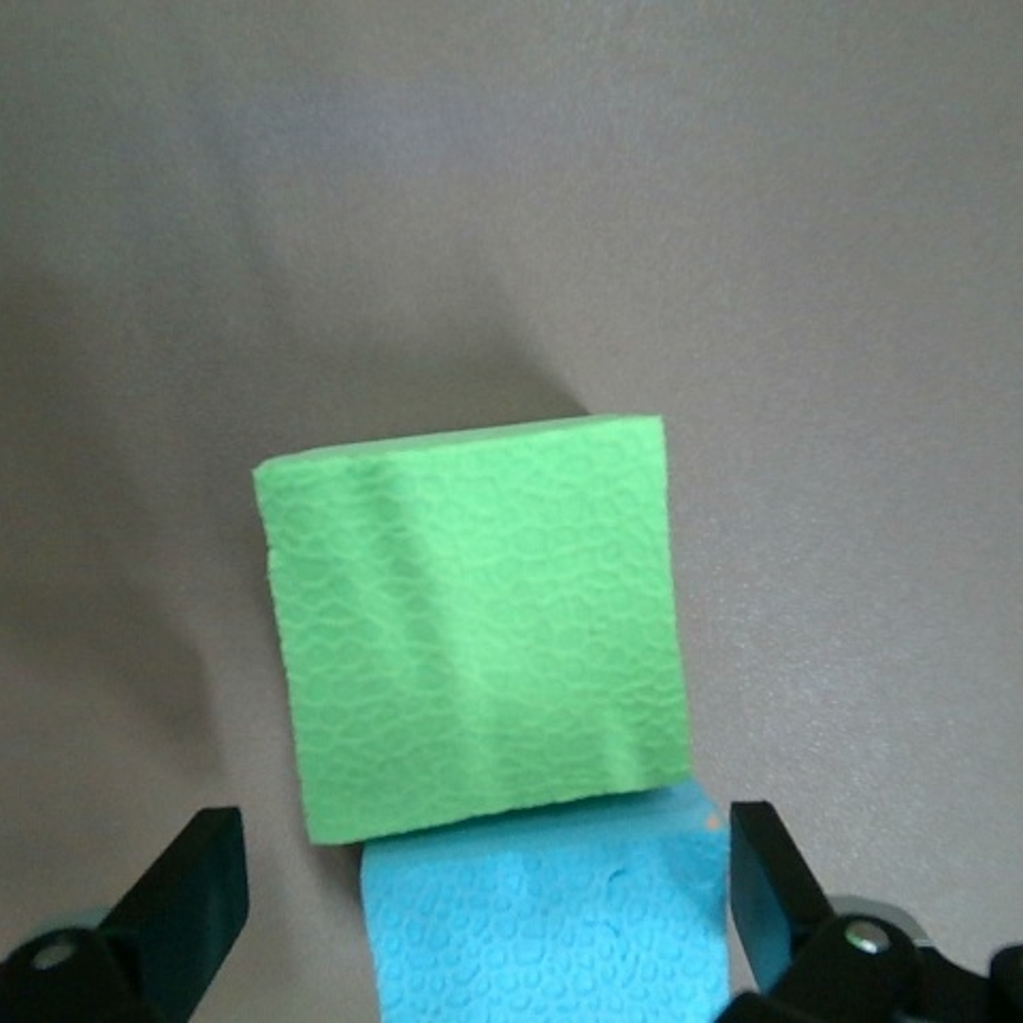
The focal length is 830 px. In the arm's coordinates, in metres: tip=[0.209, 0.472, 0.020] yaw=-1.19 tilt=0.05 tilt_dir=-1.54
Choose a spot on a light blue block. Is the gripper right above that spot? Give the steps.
Light blue block: pixel (578, 911)
Where the gripper would land: (489, 815)
Error right in the image ~ 0.014 m
Error up in the image ~ -0.001 m
Image right, in the arm's axes = (cos(yaw), sin(yaw)) = (cos(-1.19), sin(-1.19)) = (0.372, -0.928)
Image up, in the arm's axes = (-sin(yaw), cos(yaw)) = (0.928, 0.372)
Move = error right * image right + error up * image up = 0.014 * (0.372, -0.928) + (-0.001) * (0.928, 0.372) = (0.004, -0.013) m
Goal = tip + move = (0.209, 0.472) + (0.004, -0.013) = (0.213, 0.459) m
Length of the move = sqrt(0.004**2 + (-0.013)**2) = 0.014 m
Lined up (within 0.02 m)? 0.014 < 0.02, so yes
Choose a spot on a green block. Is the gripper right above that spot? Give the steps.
Green block: pixel (476, 608)
Where the gripper would land: (489, 815)
Error right in the image ~ -0.001 m
Error up in the image ~ 0.050 m
Image right, in the arm's axes = (cos(yaw), sin(yaw)) = (cos(-1.19), sin(-1.19)) = (0.372, -0.928)
Image up, in the arm's axes = (-sin(yaw), cos(yaw)) = (0.928, 0.372)
Move = error right * image right + error up * image up = -0.001 * (0.372, -0.928) + 0.050 * (0.928, 0.372) = (0.046, 0.020) m
Goal = tip + move = (0.209, 0.472) + (0.046, 0.020) = (0.255, 0.492) m
Length of the move = sqrt(0.046**2 + 0.020**2) = 0.050 m
Lined up (within 0.02 m)? 0.050 >= 0.02, so no
